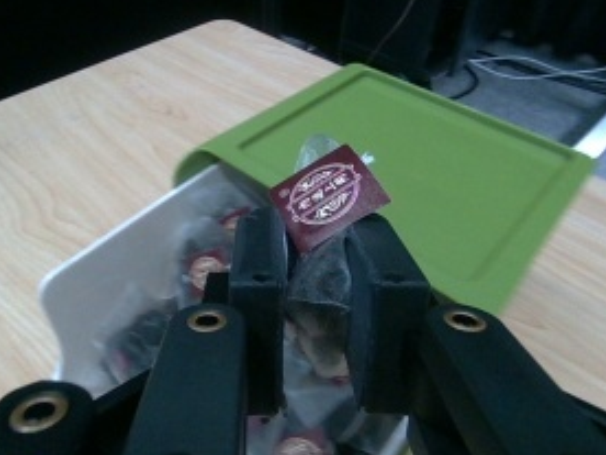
Prompt: Work out how far point (58, 130) is from the camera's viewpoint. Report lengths in mm. No need to be exact.
Response: 432 millimetres.

Prompt: Depth of point (102, 201) from the viewer in mm? No need to be exact.
Response: 368 millimetres.

Prompt: What depth would a depth sensor at the camera report for point (337, 278) in mm? No need to be exact.
Response: 91 millimetres.

Prompt: Point (591, 146) or point (374, 163), which one's closer?
Response: Point (374, 163).

